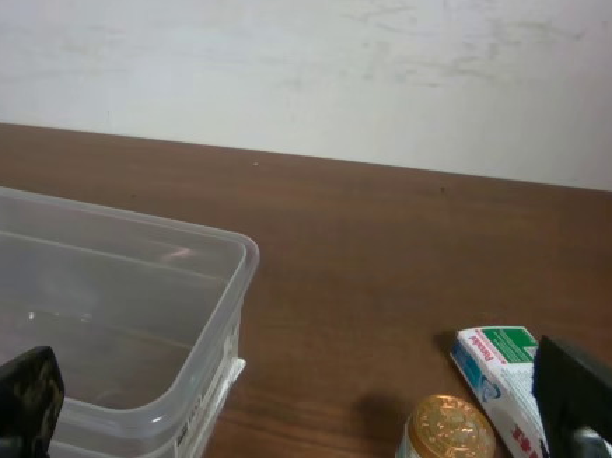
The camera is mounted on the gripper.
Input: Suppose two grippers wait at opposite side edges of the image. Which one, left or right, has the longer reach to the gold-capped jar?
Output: Left
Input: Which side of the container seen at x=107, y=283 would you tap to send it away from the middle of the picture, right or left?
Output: Right
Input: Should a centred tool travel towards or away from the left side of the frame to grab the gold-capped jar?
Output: Away from
